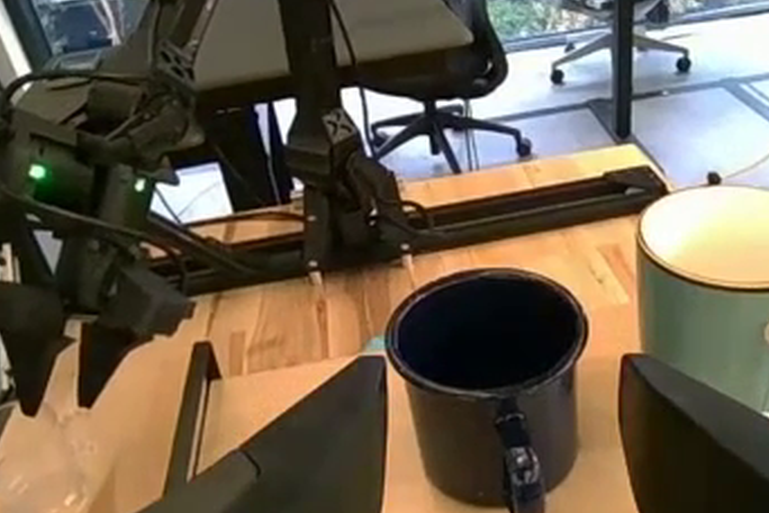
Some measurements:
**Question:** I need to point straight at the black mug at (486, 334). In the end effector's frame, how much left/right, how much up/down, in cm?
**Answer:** right: 1.5, down: 13.1

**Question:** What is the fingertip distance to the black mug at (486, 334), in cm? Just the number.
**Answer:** 31.0

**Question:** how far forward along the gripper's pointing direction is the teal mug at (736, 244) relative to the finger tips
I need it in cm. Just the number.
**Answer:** 23.9

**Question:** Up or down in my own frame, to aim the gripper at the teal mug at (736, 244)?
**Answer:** down

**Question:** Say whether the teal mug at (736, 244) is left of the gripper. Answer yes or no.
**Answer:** No

